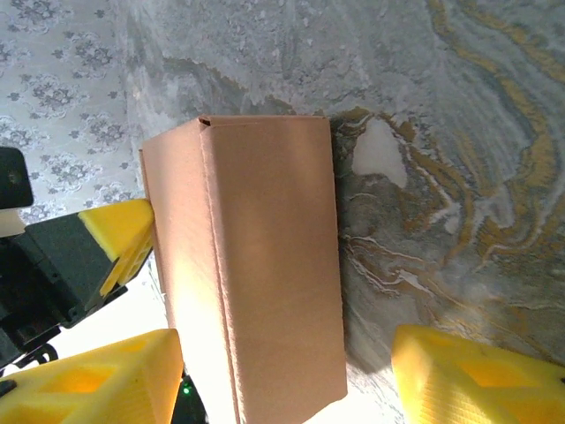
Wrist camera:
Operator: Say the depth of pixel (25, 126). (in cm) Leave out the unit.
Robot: 50.4
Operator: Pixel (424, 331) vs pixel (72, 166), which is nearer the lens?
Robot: pixel (424, 331)
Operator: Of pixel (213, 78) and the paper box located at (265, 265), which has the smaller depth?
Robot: paper box located at (265, 265)
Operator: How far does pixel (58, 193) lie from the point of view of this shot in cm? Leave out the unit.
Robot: 54.7
